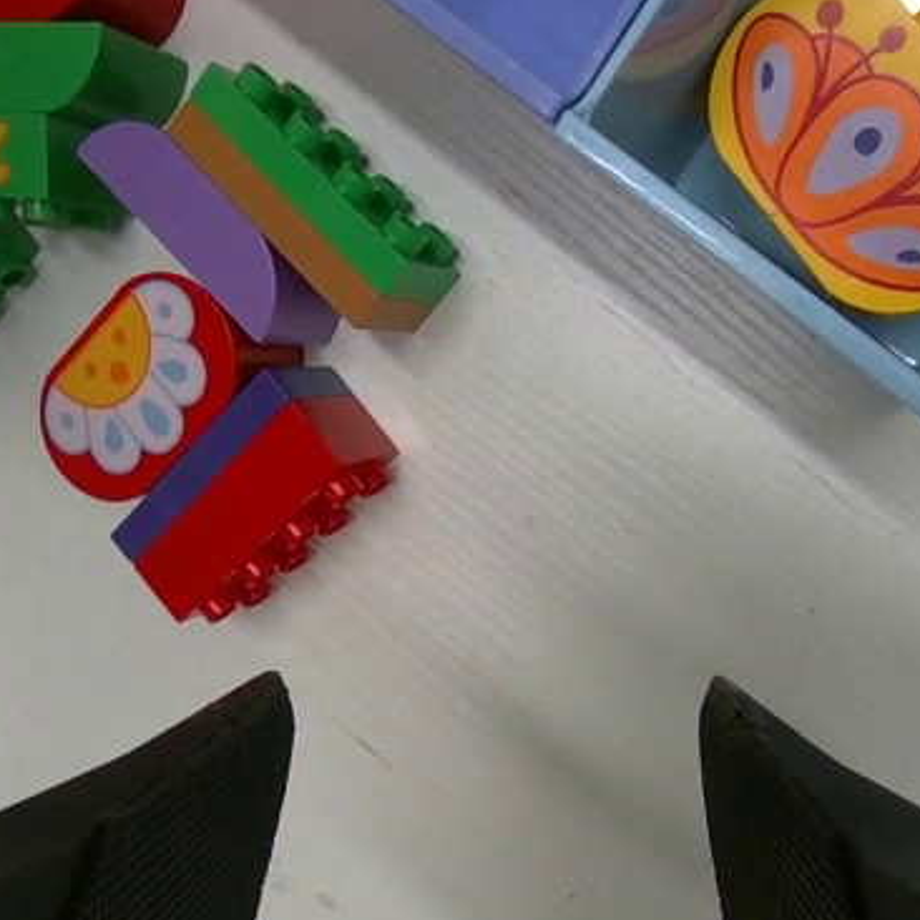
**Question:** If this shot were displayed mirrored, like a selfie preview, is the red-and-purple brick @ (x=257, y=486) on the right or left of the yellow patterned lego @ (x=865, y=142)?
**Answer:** Right.

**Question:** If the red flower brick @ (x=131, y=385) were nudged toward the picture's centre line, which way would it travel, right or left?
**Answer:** Right.

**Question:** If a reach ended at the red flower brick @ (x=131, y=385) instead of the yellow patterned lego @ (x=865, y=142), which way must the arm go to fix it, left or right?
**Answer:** Right.

